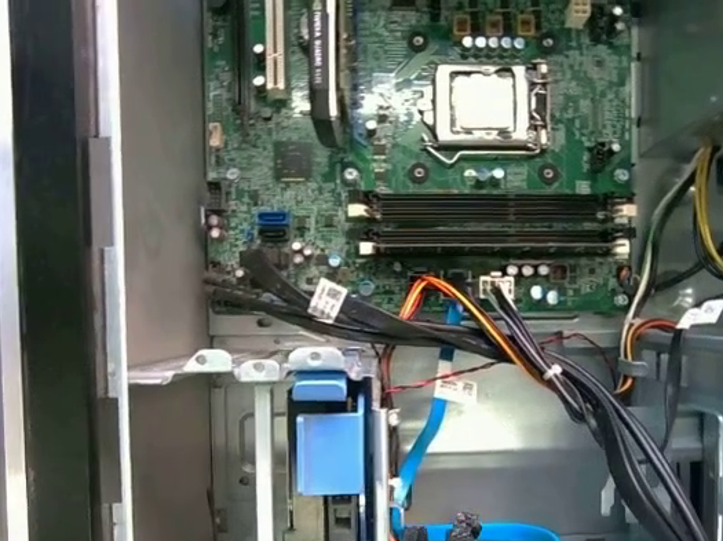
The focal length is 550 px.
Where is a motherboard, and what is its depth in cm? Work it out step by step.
Position in the image: (394, 141)
Edge pixels: (207, 156), (631, 156)
Apparent size = 631 - 207 = 424 px
Real size ≈ 24.3 cm
Distance from the camera = focal length * real size / apparent size = 550 * 24.3 / 424 = 31.5 cm
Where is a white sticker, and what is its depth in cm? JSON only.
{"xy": [327, 302], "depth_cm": 24.2}
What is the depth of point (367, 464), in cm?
18.4
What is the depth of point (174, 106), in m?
0.264
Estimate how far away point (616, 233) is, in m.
0.303
